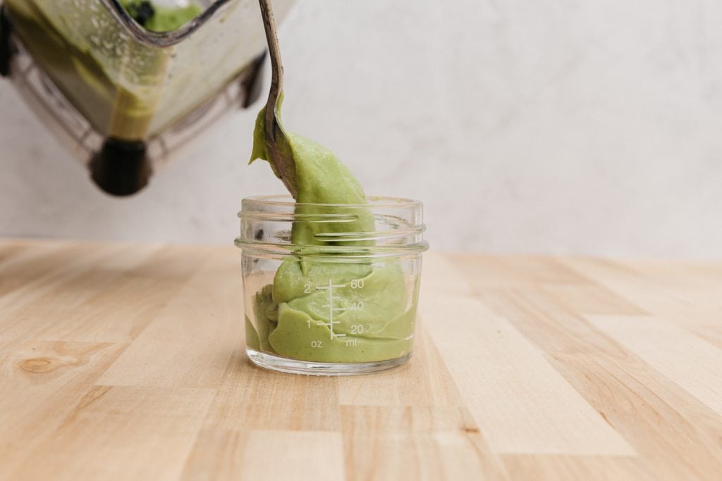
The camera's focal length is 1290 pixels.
How far from the small glass jar near (331, 282) is the jar rim near (326, 229) in centimetres?

1.9

How far from pixel (306, 339) is pixel (10, 68) in centimetres?

29.3

How far from pixel (240, 3) is pixel (82, 143) in centimetres?

16.1

